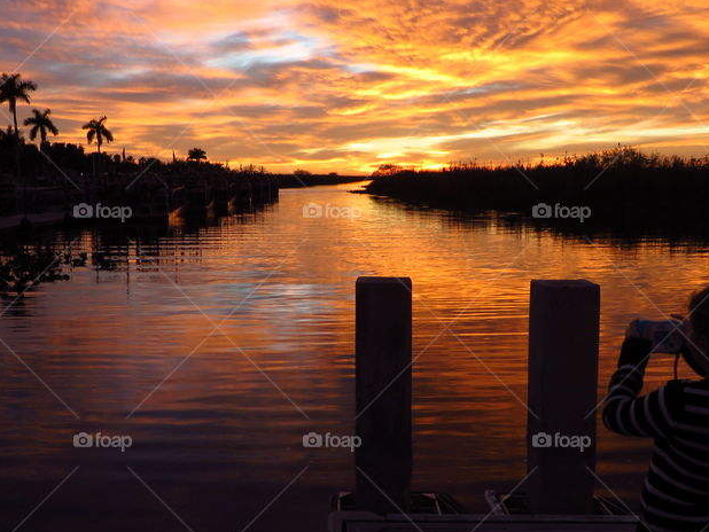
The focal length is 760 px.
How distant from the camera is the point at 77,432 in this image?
314 inches

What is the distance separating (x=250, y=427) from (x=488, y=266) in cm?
1634

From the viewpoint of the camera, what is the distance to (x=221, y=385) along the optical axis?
9890 mm

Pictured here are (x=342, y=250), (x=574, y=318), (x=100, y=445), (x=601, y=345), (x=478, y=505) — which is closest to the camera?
(x=574, y=318)

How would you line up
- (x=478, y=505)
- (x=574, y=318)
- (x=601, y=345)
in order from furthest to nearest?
(x=601, y=345), (x=478, y=505), (x=574, y=318)

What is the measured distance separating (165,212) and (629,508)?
165 feet

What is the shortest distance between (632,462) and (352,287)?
13.0 metres

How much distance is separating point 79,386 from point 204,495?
4.10 m

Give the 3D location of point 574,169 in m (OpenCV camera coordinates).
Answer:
(16.57, -7.31, 58.82)

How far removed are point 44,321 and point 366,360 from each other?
11.2 meters

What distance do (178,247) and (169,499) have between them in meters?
27.5

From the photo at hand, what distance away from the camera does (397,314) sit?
16.2 feet

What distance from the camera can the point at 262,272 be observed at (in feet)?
75.6

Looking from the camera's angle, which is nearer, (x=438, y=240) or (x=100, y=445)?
(x=100, y=445)

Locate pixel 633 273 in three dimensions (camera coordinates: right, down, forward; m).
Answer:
(7.62, 0.21, 21.29)

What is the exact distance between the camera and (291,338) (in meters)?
13.0

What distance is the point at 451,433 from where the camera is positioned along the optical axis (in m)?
8.15

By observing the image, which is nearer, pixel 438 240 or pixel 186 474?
pixel 186 474

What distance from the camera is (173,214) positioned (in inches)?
2500

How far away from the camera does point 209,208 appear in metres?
71.1

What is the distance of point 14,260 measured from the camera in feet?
79.5

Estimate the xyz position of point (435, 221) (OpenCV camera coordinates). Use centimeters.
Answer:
(502, -274, 4795)

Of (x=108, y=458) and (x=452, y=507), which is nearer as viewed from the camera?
(x=452, y=507)
